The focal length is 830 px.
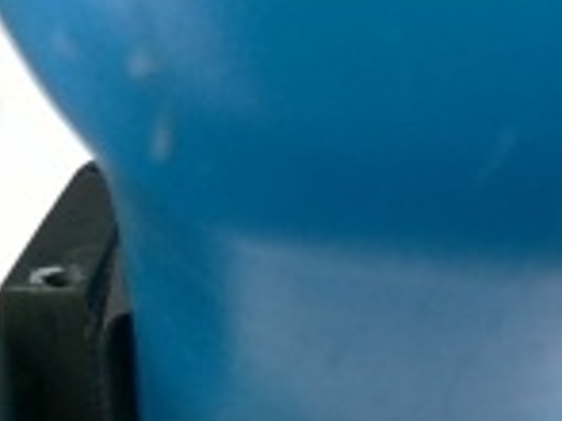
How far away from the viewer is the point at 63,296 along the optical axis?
0.241ft

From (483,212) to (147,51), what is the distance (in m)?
0.020

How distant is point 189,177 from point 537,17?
0.021 m

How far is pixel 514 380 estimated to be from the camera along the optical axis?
6.0 centimetres

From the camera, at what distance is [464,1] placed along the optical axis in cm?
3.9

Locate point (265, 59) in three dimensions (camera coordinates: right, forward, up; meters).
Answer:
(-0.001, 0.042, 0.008)

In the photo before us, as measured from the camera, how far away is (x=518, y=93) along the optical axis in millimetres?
42

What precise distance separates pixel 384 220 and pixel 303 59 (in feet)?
0.035

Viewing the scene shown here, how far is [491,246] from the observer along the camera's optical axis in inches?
1.87

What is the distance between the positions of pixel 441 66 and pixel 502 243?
12 mm

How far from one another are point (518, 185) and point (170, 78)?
19mm

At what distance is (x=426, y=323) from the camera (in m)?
0.054

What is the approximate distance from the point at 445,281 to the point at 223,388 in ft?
0.076

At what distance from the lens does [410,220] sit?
4.6cm

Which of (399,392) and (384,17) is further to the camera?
(399,392)

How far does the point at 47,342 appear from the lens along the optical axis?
74 mm

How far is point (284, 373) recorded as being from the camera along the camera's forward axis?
6.1 cm

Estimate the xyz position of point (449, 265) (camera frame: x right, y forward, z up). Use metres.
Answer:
(0.010, 0.049, -0.003)

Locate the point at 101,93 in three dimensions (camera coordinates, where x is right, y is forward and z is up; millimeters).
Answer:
(-10, 46, 7)
